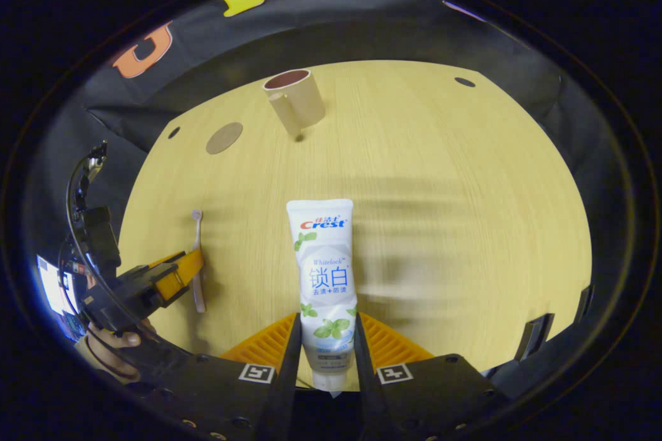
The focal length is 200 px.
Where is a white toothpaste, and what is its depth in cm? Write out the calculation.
Location: (318, 217)
Opposite edges: (300, 298), (356, 296)
Apparent size = sqrt((356 - 300)^2 + (298 - 296)^2) = 56 px
Real size: about 3.4 cm
Distance = focal length * real size / apparent size = 200 * 3.4 / 56 = 12.1 cm
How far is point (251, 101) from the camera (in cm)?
39.9
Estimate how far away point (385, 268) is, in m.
0.22
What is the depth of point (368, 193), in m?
0.26
